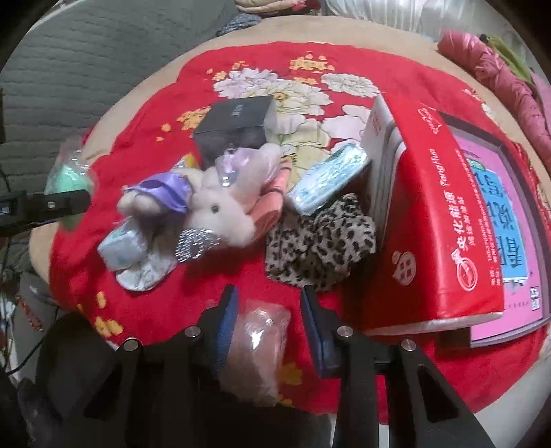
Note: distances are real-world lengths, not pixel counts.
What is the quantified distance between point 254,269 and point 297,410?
0.120 metres

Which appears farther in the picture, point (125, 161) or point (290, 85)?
point (290, 85)

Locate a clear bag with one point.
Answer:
(258, 340)

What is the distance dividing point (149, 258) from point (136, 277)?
2.6 centimetres

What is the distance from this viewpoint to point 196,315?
0.494 feet

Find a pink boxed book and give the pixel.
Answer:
(492, 206)

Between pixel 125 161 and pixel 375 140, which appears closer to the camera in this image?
pixel 375 140

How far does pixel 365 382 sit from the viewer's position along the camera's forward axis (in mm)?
47

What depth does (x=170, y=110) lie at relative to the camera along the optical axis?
0.323 meters

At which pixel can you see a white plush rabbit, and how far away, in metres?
[220,206], 0.128 metres

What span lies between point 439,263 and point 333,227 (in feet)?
0.237

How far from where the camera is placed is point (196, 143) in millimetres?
189

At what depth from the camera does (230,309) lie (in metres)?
0.098

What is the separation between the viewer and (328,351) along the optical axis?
0.223 ft

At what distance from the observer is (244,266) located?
0.545 feet

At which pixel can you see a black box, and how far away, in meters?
[234,124], 0.174 meters

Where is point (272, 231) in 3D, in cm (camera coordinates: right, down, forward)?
(0.1, -0.3, 16.6)

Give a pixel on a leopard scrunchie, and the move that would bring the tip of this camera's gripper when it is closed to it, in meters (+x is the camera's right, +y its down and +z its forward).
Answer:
(320,237), offset (0.031, -0.035, 0.007)

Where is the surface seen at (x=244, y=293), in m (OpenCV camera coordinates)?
(-0.020, 0.043, 0.155)

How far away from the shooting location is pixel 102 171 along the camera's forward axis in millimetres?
263

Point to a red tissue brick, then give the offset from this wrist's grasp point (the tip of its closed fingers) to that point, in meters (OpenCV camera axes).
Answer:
(437,214), offset (0.080, -0.047, -0.049)

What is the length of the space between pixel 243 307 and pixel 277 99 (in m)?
0.293
